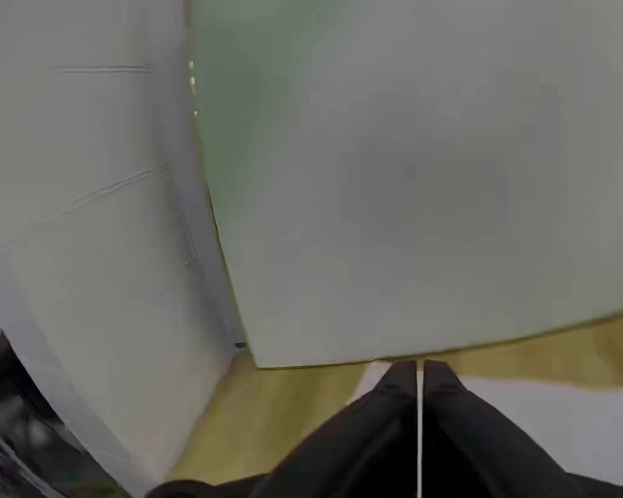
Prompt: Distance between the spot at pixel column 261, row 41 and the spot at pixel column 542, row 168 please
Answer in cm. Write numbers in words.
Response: forty-three centimetres

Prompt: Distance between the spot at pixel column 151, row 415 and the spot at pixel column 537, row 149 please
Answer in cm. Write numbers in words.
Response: sixty-two centimetres

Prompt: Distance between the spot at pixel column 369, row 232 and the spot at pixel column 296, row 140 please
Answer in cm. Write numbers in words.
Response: sixteen centimetres

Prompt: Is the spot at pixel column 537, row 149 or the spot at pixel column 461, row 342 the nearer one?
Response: the spot at pixel column 537, row 149

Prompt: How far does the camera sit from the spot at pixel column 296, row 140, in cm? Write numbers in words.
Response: forty-five centimetres

